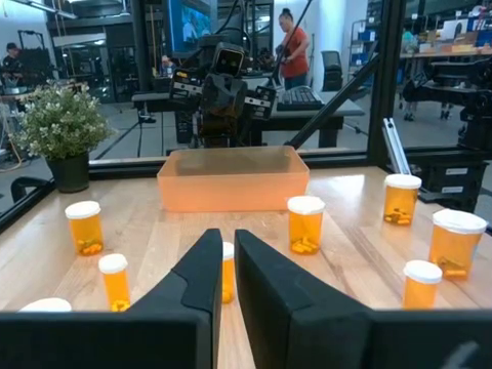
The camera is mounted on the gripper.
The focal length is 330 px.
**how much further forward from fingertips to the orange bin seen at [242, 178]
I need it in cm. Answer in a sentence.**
The forward distance from the fingertips along the tool axis to the orange bin seen at [242, 178] is 40.2 cm.

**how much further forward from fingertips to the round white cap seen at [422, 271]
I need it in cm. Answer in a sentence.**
The forward distance from the fingertips along the tool axis to the round white cap seen at [422, 271] is 14.5 cm.

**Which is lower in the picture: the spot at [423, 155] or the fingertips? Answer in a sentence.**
In the picture, the fingertips appear lower than the spot at [423, 155].

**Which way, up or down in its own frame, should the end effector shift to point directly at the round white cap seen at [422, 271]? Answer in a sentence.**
In the end effector's frame, the vertical direction toward the round white cap seen at [422, 271] is down.

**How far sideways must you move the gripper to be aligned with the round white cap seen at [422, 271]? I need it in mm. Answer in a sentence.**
Measured left/right from the fingertips, the round white cap seen at [422, 271] sits 182 mm to the right.

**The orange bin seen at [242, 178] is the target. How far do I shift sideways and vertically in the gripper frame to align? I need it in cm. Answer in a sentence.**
The alignment correction needed for the orange bin seen at [242, 178] in the tool frame is 5.8 cm to the right and 11.1 cm down.

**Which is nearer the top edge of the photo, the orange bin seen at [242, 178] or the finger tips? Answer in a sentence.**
The orange bin seen at [242, 178] is nearer the top of the photo than the finger tips.

